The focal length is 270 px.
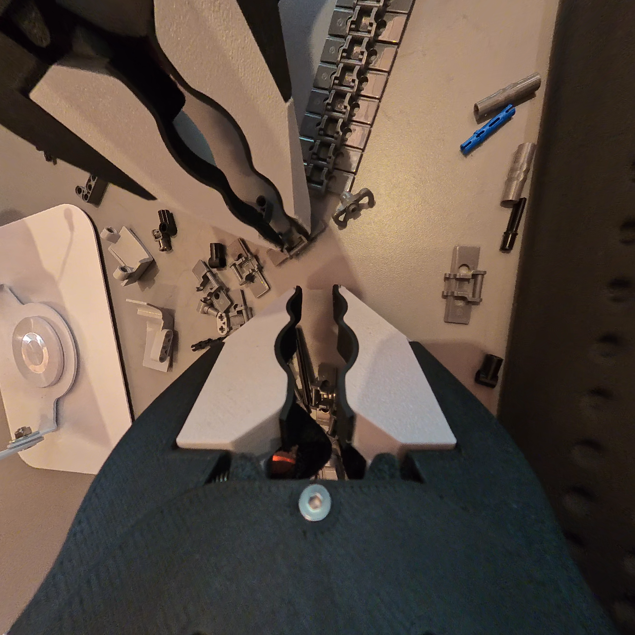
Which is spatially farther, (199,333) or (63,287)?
(63,287)

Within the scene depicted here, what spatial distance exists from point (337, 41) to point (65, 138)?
0.136 metres

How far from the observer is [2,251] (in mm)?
238

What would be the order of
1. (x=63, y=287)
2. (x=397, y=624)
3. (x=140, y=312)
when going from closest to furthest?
(x=397, y=624) < (x=140, y=312) < (x=63, y=287)

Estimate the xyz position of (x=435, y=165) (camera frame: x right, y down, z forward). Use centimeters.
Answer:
(5.9, -7.6, 13.4)

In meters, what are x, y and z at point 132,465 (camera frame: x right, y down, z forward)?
(-0.041, 0.032, 0.059)

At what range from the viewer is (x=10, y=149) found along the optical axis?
225 mm

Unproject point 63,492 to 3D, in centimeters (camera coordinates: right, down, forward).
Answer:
(-24.7, 17.0, 25.9)

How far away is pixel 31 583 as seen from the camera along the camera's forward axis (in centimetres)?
29.6

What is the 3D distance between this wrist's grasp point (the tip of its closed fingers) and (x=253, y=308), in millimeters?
49

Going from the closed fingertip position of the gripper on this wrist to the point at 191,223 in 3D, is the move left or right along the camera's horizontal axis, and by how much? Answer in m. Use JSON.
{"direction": "left", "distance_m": 0.086}

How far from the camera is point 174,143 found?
0.098 metres

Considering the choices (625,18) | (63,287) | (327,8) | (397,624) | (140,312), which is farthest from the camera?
(63,287)

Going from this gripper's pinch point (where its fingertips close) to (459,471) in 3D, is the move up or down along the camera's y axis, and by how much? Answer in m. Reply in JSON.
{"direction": "down", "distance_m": 0.049}

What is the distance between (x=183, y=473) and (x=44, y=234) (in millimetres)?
275

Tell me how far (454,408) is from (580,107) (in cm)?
12.8

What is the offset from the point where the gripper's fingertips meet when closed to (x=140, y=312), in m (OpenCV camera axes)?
(-0.127, 0.012, 0.039)

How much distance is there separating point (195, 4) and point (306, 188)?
2.55 inches

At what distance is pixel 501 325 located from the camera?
0.436ft

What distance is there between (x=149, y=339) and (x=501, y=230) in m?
0.235

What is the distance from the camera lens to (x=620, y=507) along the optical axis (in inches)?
4.28

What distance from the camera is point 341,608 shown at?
0.125 feet

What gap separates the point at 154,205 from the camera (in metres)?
0.188

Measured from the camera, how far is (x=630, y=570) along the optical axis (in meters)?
0.110

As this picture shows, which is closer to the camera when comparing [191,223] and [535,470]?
[535,470]

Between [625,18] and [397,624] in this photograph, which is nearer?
[397,624]

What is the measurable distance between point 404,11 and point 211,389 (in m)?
0.190
